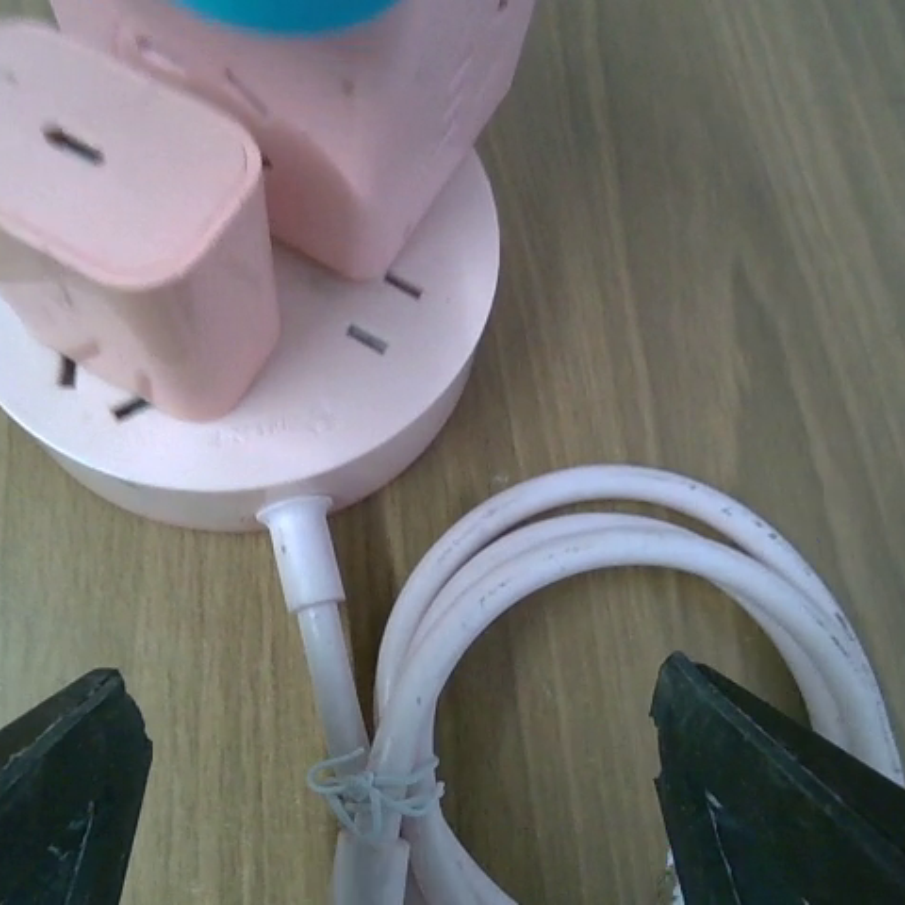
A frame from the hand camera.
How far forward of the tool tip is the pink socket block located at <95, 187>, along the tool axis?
1.9 centimetres
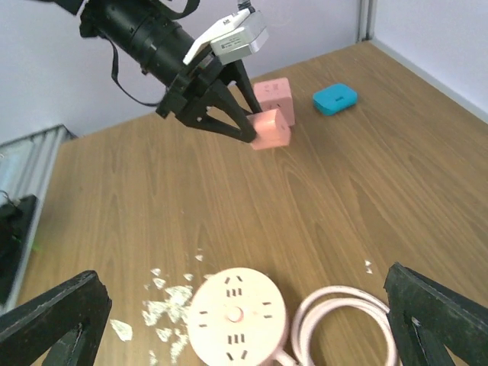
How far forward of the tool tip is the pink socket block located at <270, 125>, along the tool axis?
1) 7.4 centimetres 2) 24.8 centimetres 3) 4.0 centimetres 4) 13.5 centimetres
2
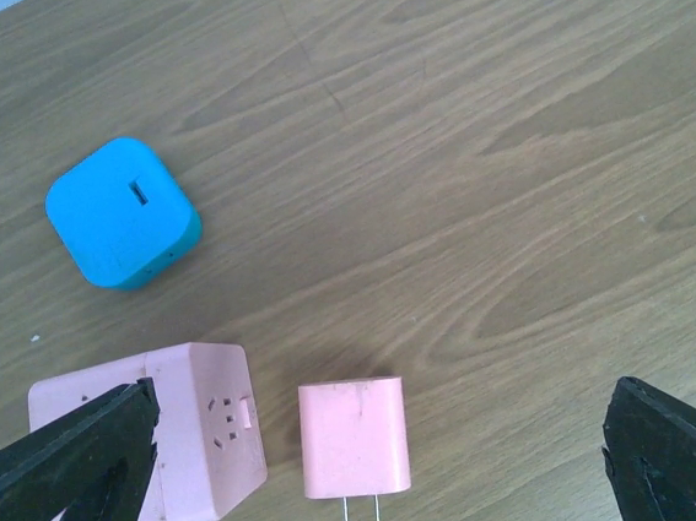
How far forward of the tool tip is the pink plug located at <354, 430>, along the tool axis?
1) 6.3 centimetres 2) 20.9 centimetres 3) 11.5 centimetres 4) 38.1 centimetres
1
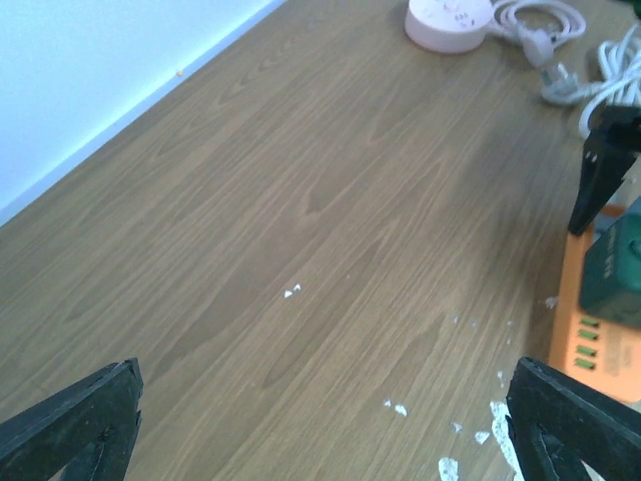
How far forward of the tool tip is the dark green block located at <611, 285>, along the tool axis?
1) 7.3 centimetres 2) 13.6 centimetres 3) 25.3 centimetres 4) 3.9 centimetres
2
